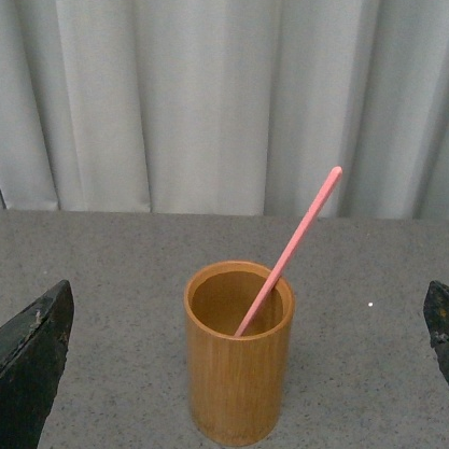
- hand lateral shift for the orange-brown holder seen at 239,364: 1.5 centimetres right
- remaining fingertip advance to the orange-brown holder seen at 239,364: 12.1 centimetres
